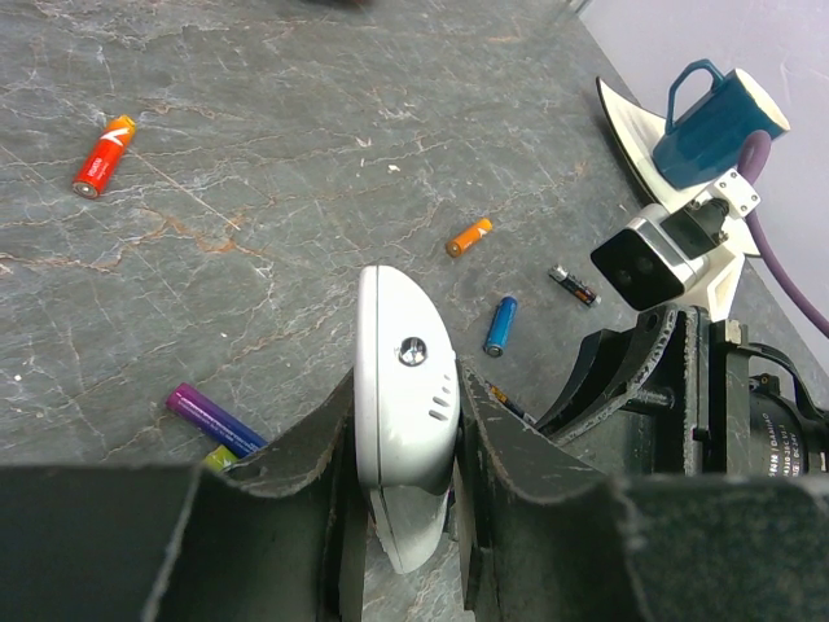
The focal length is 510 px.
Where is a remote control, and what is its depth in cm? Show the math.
Pixel: (404, 376)
Edge pixels: (354, 419), (457, 419)
Apparent size = 457 - 354 = 103 px
True size ≈ 1.9 cm
Depth = focal length × true size / apparent size = 510 × 1.9 / 103 = 9.4 cm
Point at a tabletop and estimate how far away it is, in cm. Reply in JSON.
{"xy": [324, 156], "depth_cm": 29.6}
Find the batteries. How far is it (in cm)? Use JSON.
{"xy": [104, 156], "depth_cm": 21.0}
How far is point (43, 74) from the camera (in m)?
0.224
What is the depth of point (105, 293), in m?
0.193
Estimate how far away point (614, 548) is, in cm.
3.8
